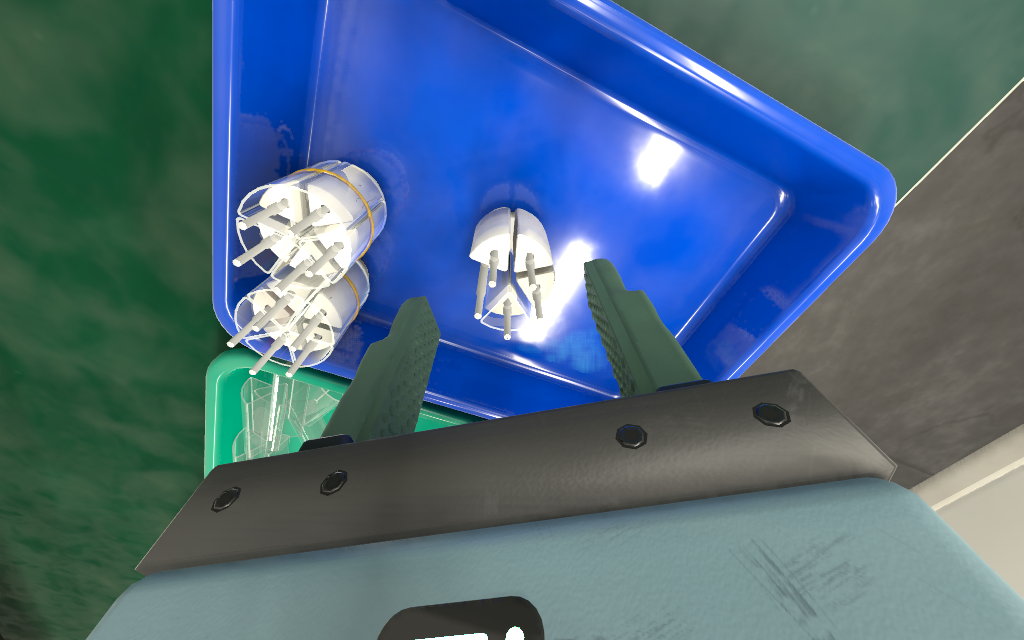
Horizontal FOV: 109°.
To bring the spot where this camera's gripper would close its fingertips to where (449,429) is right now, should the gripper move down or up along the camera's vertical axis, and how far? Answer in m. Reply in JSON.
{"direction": "down", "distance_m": 0.028}

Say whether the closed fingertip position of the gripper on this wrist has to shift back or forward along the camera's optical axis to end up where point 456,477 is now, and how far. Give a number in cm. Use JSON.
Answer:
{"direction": "back", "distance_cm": 9.4}

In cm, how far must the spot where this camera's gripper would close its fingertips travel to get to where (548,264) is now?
3.0

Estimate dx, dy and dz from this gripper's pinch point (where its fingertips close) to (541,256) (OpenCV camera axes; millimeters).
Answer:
(15, -20, 15)

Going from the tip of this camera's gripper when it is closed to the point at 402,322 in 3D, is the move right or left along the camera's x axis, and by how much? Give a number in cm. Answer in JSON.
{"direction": "left", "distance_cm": 3.8}

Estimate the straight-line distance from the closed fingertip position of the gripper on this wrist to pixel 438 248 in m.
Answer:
0.09

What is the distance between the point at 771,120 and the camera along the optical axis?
15.0 cm

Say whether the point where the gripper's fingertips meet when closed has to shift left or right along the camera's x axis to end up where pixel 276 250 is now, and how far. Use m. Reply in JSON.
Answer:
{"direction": "left", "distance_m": 0.103}

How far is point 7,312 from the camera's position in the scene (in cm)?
25.2

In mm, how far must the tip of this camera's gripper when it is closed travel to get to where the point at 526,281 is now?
25

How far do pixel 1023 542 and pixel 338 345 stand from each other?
2.36m

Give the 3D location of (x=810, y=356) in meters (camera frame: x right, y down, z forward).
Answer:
(0.990, 0.121, 1.224)

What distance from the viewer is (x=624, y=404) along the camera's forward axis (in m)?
0.06

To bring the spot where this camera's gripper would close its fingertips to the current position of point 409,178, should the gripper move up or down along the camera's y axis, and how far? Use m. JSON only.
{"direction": "up", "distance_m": 0.067}

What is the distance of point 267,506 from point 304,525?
0.033ft

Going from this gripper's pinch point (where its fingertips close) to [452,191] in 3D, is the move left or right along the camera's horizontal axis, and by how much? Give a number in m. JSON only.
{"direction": "left", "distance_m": 0.031}

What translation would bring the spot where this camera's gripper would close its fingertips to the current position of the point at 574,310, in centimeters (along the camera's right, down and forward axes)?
(4.3, 0.2, 9.0)

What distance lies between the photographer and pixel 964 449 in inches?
58.54

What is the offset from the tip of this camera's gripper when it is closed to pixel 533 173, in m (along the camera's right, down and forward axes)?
(0.013, -0.070, 0.044)

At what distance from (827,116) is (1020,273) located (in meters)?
1.58
